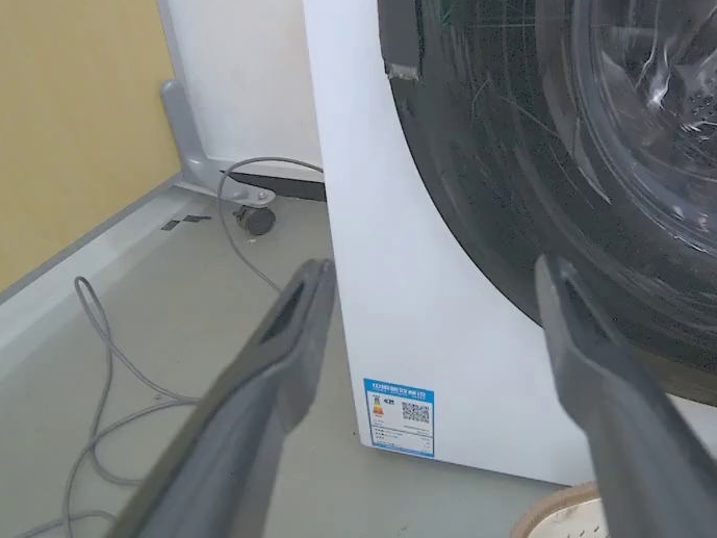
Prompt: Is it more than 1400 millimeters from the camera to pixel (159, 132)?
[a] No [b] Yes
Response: [a]

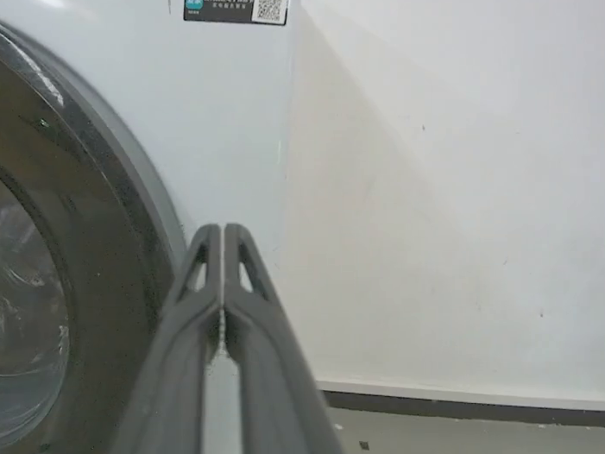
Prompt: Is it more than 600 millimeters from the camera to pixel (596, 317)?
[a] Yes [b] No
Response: [a]

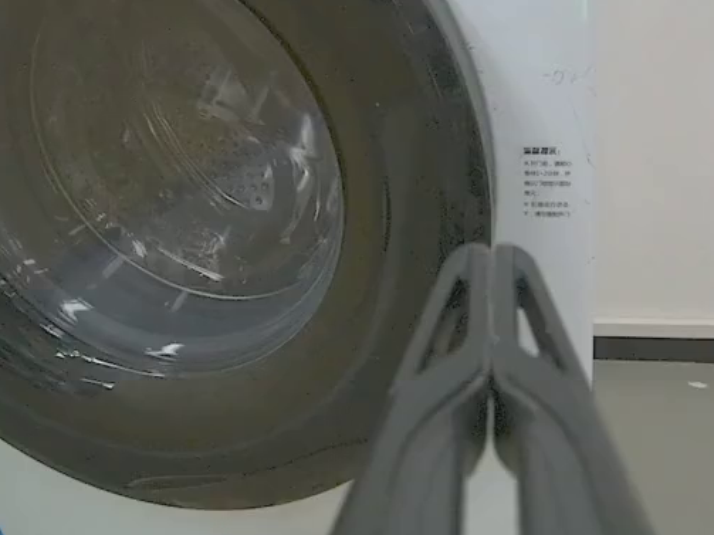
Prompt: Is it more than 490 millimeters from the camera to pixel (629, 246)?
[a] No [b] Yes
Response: [b]

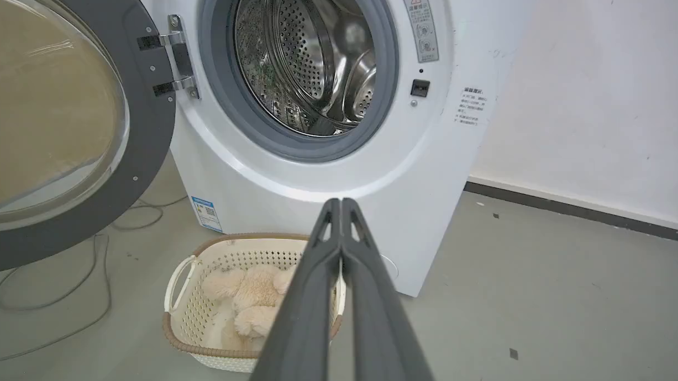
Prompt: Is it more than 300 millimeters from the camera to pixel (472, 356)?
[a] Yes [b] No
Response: [a]

